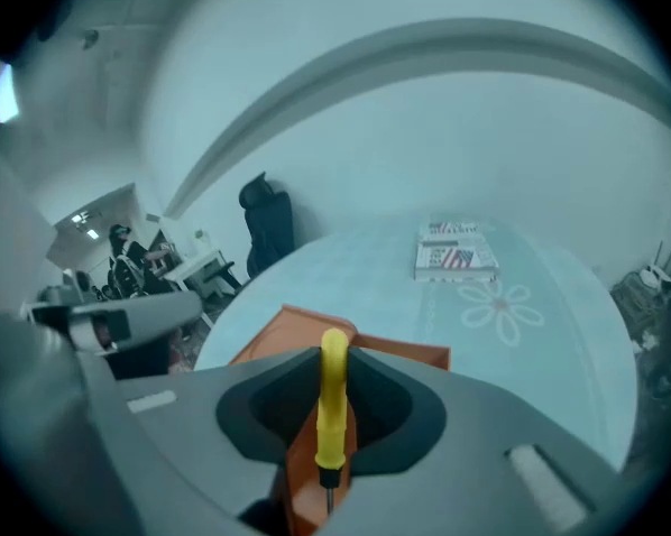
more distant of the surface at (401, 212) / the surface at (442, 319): surface at (401, 212)
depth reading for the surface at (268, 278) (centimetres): 59.6
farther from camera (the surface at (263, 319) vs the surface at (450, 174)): surface at (450, 174)
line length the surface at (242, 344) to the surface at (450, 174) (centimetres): 93.5
